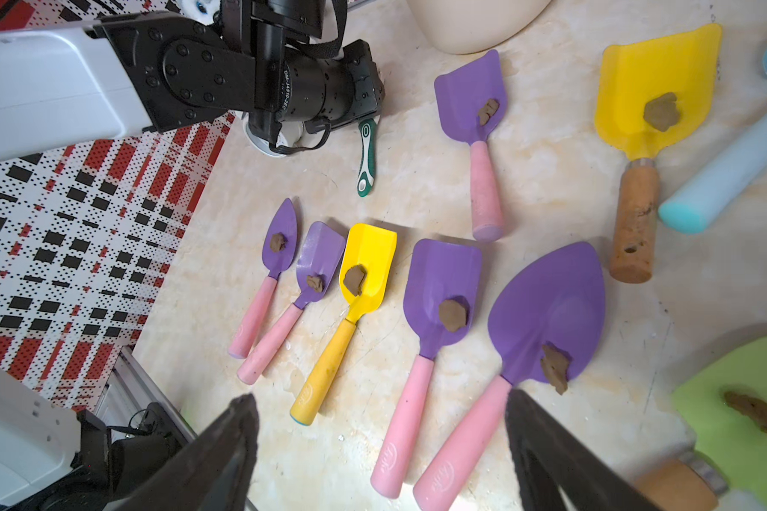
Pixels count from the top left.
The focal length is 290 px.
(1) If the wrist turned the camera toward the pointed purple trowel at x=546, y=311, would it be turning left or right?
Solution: right
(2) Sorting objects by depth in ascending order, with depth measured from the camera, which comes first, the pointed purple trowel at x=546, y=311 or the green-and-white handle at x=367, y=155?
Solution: the pointed purple trowel
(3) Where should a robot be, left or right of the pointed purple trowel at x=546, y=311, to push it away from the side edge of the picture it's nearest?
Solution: right
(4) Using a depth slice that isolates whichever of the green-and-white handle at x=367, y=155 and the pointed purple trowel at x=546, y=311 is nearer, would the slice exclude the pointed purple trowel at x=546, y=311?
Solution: no
